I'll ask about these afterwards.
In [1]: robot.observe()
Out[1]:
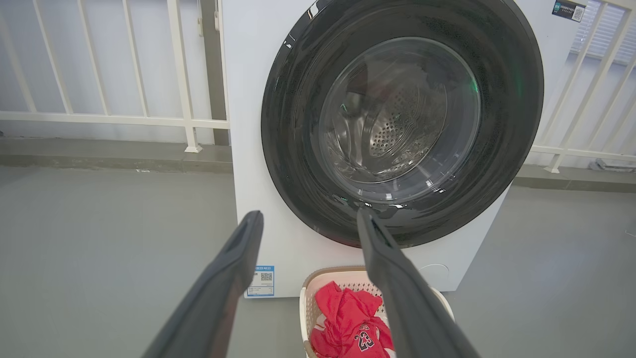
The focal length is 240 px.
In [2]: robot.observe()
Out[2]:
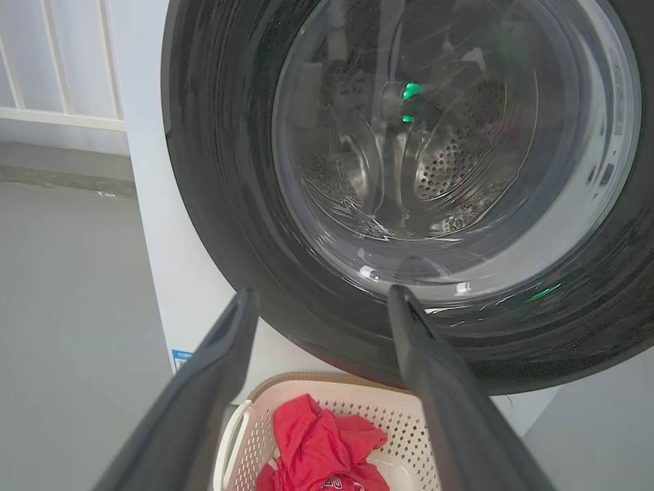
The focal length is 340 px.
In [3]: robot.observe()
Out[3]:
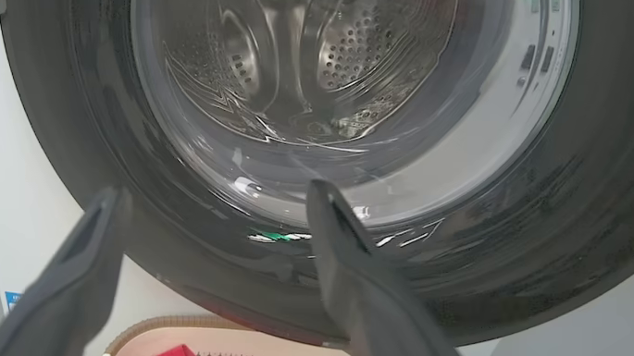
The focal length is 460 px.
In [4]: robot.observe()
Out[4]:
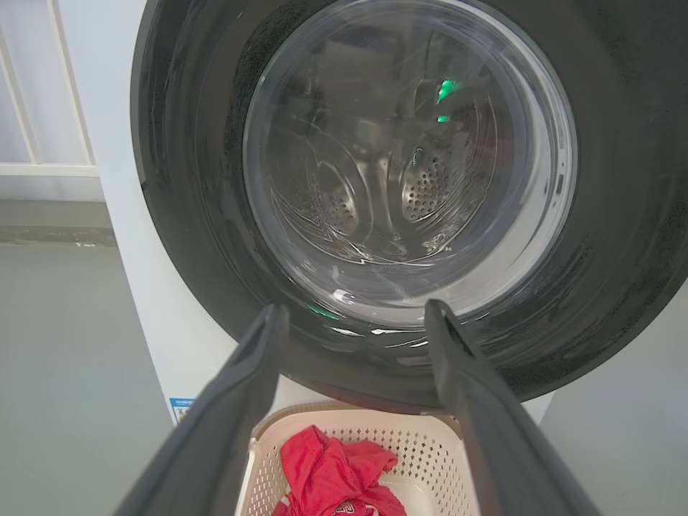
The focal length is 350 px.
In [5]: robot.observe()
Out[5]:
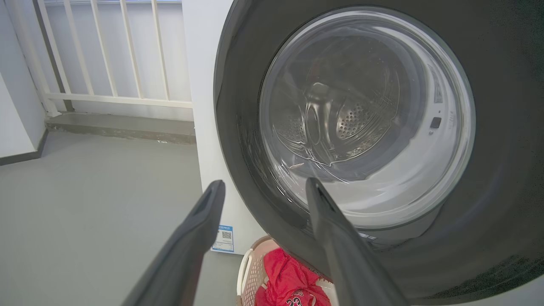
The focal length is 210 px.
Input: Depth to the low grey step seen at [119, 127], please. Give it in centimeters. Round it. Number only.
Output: 131
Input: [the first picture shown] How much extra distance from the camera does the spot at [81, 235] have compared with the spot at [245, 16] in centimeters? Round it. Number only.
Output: 43
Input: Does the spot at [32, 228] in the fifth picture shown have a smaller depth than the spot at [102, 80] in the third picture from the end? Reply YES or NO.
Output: NO.
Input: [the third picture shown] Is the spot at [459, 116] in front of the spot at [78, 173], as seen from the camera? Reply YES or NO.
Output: NO.
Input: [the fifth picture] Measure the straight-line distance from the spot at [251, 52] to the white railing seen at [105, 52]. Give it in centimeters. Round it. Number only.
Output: 132
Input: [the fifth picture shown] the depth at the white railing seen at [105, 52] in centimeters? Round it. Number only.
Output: 119
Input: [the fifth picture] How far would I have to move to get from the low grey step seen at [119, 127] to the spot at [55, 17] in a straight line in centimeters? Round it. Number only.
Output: 70
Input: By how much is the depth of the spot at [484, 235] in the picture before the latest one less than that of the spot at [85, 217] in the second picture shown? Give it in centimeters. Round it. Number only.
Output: 61
